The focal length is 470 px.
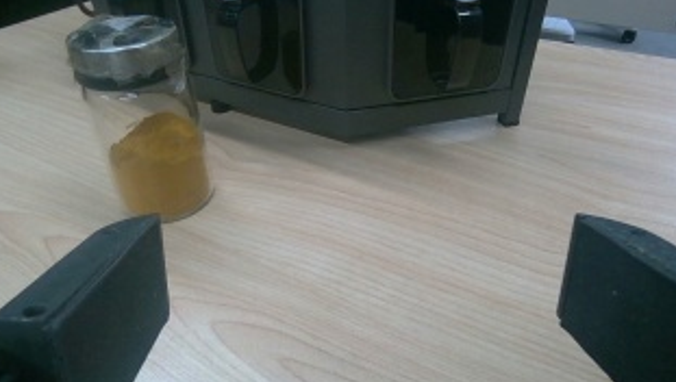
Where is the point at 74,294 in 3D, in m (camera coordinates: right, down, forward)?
(-0.038, 0.015, 0.066)

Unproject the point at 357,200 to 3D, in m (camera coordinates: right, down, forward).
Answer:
(0.012, 0.006, 0.301)

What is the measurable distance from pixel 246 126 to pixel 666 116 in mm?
335

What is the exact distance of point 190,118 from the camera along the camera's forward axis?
0.266 metres

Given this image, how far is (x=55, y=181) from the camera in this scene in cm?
31.9

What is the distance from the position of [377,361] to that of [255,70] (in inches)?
8.59

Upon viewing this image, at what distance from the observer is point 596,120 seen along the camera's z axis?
38.4cm

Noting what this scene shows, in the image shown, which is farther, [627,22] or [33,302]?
[627,22]

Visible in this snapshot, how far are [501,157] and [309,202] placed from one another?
0.470 ft

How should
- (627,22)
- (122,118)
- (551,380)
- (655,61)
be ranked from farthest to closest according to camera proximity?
(627,22) > (655,61) > (122,118) > (551,380)

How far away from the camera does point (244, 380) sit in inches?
7.86

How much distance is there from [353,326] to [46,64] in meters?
0.457

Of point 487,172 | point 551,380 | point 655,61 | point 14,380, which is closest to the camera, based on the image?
point 14,380

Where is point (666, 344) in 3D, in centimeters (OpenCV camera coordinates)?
(4.9, 2.3, 7.2)

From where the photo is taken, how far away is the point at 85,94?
9.59 inches

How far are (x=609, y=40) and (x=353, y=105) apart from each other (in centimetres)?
183.2

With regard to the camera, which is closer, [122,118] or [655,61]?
[122,118]

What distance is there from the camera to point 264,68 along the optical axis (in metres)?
0.334

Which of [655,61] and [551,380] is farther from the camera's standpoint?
[655,61]

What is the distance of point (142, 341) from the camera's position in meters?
0.086

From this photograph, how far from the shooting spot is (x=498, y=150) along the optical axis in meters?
0.347

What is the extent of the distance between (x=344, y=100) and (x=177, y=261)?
0.152 metres

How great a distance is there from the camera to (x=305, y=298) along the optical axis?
0.237 metres
